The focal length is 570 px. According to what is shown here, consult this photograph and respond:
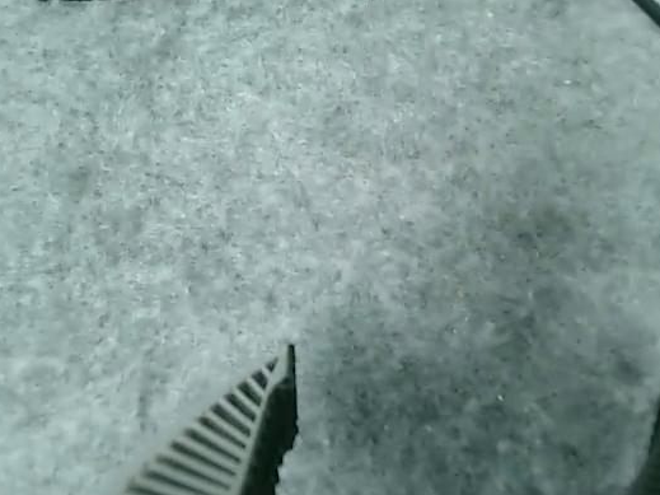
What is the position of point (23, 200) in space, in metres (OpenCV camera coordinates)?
(-0.089, -0.014, 0.171)

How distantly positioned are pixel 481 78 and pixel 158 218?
0.346 ft

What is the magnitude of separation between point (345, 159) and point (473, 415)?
8.0cm

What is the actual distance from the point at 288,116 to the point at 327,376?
78 millimetres

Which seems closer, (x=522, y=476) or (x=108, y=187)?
(x=522, y=476)

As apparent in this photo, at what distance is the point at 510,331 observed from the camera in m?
0.15

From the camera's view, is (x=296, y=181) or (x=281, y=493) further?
(x=296, y=181)

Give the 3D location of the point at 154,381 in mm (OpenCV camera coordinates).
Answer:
(-46, 35, 153)

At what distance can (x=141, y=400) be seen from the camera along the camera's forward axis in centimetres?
15.2

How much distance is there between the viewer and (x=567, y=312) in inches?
6.09

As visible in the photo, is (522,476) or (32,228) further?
(32,228)

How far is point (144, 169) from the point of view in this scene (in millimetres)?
172

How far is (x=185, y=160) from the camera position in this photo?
17.2 cm

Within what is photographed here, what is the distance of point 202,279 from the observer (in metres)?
0.16

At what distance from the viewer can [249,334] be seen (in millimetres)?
156

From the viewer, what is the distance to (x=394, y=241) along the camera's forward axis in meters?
0.16

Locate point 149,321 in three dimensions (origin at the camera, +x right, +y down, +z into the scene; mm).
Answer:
(-49, 20, 158)

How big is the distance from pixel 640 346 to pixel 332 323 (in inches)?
3.26

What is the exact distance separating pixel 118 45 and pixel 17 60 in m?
0.03

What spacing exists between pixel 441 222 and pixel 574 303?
0.04m

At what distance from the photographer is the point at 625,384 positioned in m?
0.15
